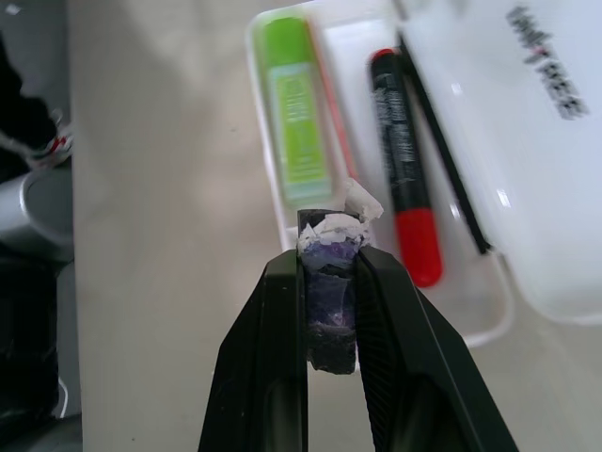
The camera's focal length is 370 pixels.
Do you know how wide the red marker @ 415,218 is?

~0.6 inches

